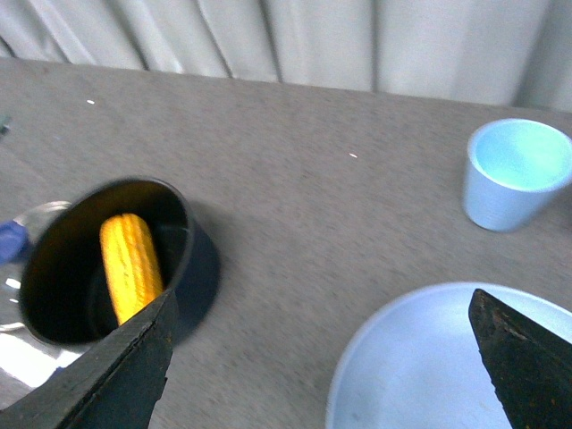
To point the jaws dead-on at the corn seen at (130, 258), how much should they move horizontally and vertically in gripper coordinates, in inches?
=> The gripper should go 6.5 in to the left and 5.6 in down.
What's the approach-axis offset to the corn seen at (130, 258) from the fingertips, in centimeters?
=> Roughly 20.9 cm.
